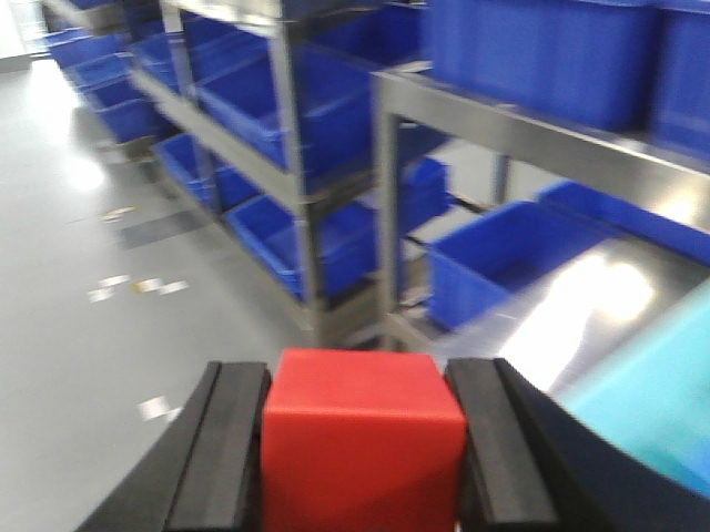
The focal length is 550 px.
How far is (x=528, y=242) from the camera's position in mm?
1242

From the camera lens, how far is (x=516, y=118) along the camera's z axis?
2.329 ft

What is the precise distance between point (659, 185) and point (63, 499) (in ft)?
4.341

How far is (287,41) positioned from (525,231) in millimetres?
652

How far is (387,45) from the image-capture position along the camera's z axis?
1.562m

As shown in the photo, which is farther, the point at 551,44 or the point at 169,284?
the point at 169,284

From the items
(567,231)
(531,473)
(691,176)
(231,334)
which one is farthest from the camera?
(231,334)

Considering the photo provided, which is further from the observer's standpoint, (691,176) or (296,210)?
(296,210)

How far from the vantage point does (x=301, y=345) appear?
1602 millimetres

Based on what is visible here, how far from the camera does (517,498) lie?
0.252 ft

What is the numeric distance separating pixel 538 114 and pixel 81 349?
4.786 feet

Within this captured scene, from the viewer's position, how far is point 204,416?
0.309 ft

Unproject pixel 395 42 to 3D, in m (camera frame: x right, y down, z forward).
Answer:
(0.114, -0.574, 1.540)

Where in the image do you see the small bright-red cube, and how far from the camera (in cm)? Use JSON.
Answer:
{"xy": [364, 442], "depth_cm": 9.3}

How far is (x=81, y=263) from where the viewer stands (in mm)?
1990

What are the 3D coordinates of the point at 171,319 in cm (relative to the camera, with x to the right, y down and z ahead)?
(-56.8, 22.4, 171.0)

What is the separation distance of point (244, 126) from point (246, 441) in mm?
1453

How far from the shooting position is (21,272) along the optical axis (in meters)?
1.967
